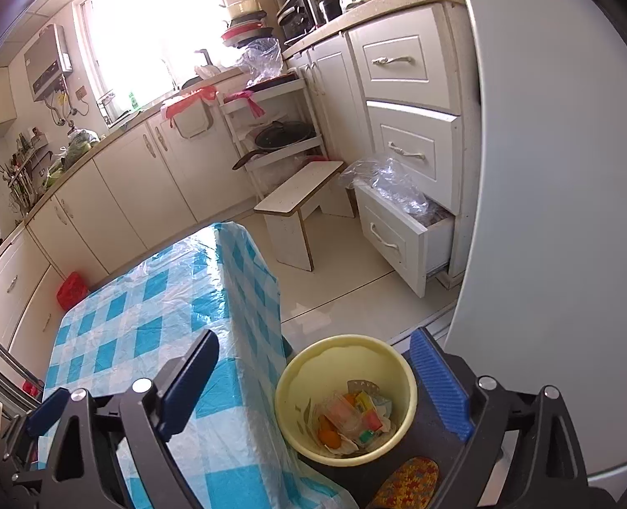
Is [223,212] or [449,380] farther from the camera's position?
[223,212]

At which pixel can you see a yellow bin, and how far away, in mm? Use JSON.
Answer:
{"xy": [346, 400], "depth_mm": 459}

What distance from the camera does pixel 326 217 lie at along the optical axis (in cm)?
115.0

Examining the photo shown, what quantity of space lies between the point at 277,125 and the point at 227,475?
1191 millimetres

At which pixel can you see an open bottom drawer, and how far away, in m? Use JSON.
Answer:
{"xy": [398, 235], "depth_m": 0.596}

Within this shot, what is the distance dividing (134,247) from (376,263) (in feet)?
4.357

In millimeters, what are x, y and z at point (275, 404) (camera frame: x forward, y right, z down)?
(338, -59, 227)

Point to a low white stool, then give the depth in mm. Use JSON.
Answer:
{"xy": [302, 193], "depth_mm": 828}

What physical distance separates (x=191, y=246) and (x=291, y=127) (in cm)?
86.7

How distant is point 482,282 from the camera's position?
28.3cm

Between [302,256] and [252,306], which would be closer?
[252,306]

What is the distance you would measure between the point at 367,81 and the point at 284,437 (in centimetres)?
77.6

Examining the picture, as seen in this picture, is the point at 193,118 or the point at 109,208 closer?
the point at 193,118

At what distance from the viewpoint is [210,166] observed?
3.837 feet

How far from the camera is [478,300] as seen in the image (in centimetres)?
30.4

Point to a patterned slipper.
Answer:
(406, 483)

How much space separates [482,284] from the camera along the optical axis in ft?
0.936

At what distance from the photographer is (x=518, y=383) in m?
0.260

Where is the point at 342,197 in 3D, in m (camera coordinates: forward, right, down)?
(1.045, 0.122, -0.239)

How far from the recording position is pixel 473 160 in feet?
1.345

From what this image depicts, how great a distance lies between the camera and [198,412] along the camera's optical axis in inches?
7.50

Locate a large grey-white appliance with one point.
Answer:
(564, 193)
